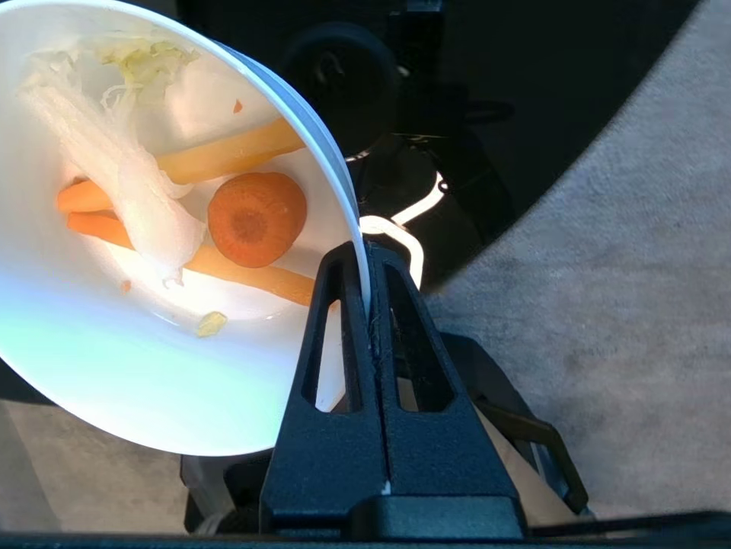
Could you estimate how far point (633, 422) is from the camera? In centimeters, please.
about 89.8 cm
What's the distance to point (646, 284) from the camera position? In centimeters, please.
about 78.0 cm
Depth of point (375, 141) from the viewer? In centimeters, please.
about 28.0 cm
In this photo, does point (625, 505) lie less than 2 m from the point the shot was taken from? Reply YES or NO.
YES
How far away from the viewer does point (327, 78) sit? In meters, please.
about 0.269 m
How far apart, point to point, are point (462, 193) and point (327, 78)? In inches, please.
about 3.9 in
